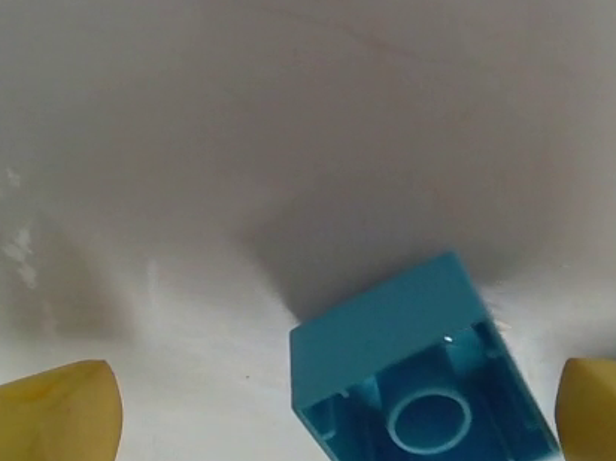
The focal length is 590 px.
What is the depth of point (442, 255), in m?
0.101
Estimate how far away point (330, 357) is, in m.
0.090
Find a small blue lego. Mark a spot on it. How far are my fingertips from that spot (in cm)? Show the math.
Where the fingertips would meet: at (337, 390), depth ≈ 9.4 cm
Small blue lego: at (424, 405), depth ≈ 9.0 cm
Forward = object depth − fingertip depth = 9.0 − 9.4 = -0.4 cm
Right of the fingertips ≈ 1.3 cm
Down from the fingertips ≈ 0.1 cm
Total distance = √(forward² + right² + down²) = √((-0.4)² + 1.3² + 0.1²) = 1.4 cm
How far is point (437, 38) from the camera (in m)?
0.090
